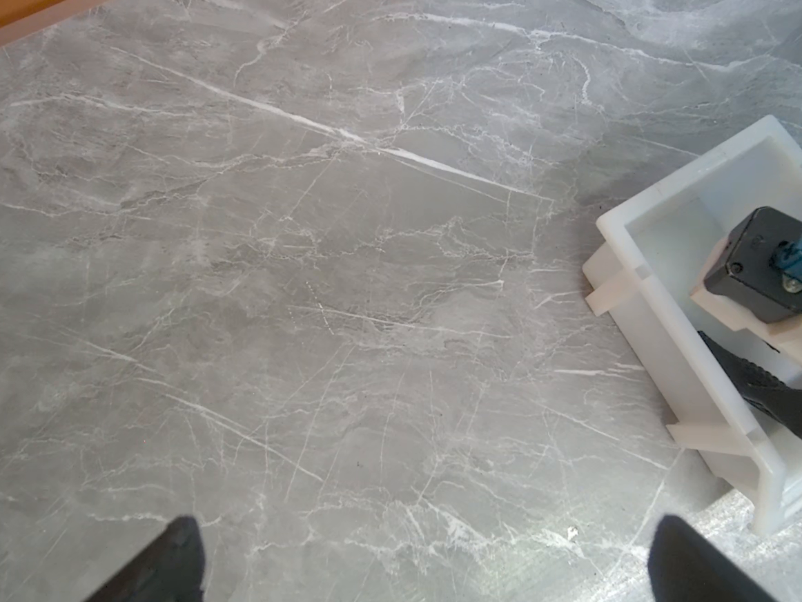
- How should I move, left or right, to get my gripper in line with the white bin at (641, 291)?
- right
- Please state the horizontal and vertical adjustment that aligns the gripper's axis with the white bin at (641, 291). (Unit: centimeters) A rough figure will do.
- 11cm to the right, then 3cm down
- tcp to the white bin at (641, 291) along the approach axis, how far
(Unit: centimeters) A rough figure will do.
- roughly 16cm
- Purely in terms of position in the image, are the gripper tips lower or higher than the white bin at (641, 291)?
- lower
